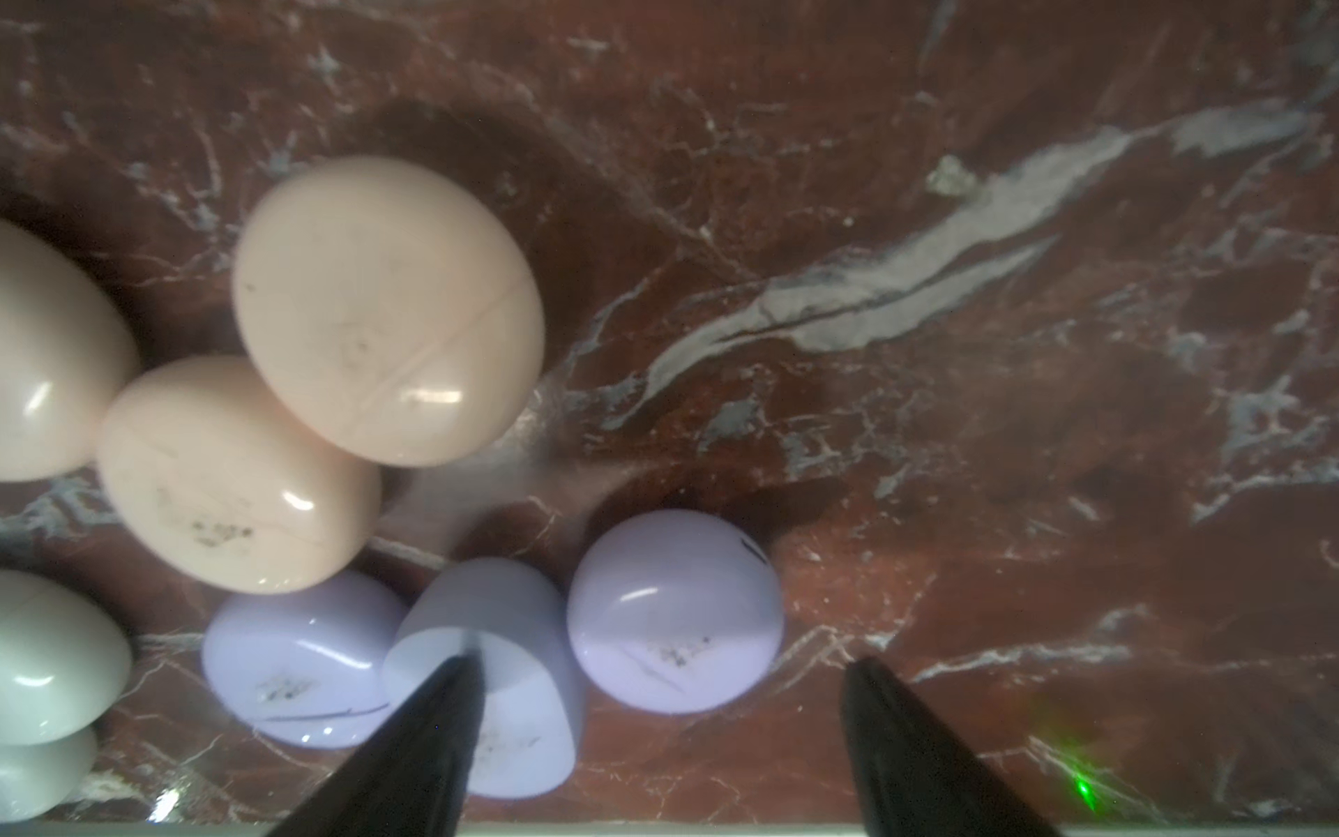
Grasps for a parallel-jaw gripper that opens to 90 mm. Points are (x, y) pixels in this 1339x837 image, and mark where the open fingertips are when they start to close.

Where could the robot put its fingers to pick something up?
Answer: [[277, 99], [529, 464]]

